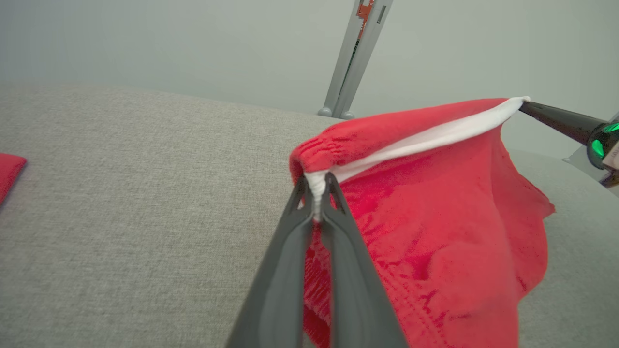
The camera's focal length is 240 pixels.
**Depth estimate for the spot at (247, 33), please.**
Approximately 50.7 centimeters.

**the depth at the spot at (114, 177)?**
The spot at (114, 177) sits about 17.7 centimeters away.

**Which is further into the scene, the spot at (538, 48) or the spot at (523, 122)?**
The more distant is the spot at (523, 122).

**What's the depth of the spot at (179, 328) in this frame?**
I'd say 11.9 centimeters.

